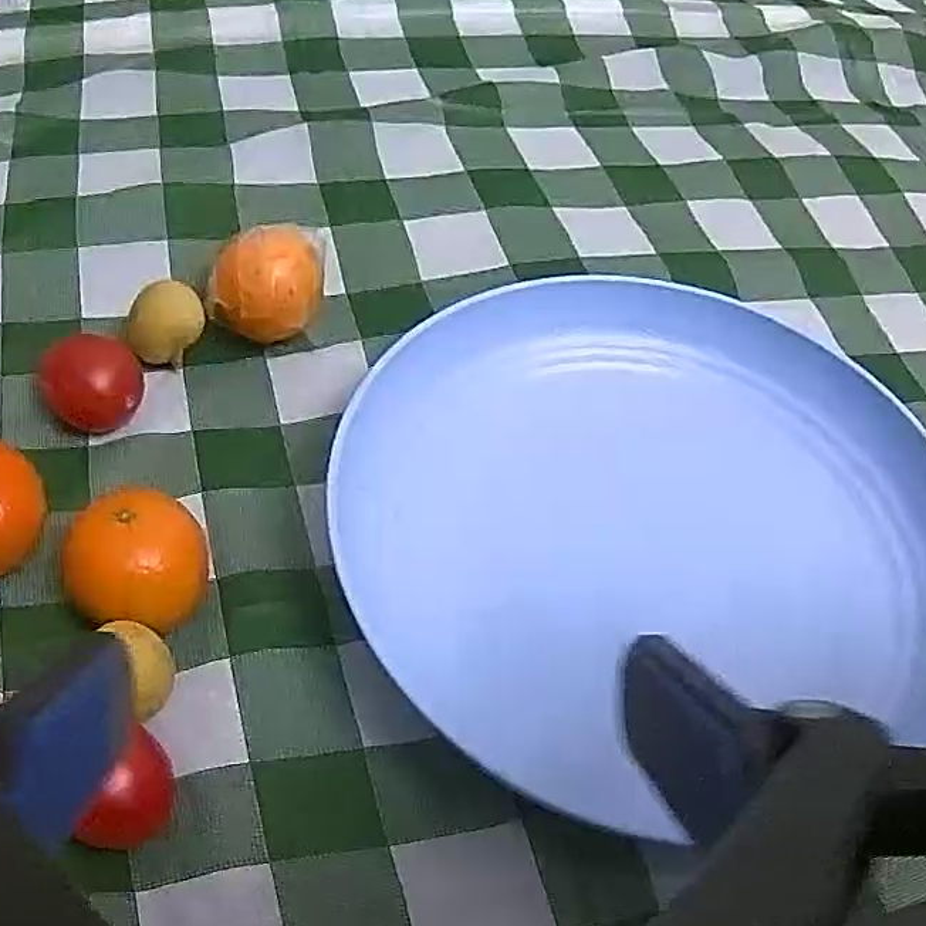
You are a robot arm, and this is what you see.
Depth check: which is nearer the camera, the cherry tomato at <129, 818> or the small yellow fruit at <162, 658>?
cherry tomato
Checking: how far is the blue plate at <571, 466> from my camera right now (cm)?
32.2
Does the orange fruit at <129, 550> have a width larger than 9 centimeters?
No
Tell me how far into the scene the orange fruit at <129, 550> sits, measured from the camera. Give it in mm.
263
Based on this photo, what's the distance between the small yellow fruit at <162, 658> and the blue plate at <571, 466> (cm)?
13.9
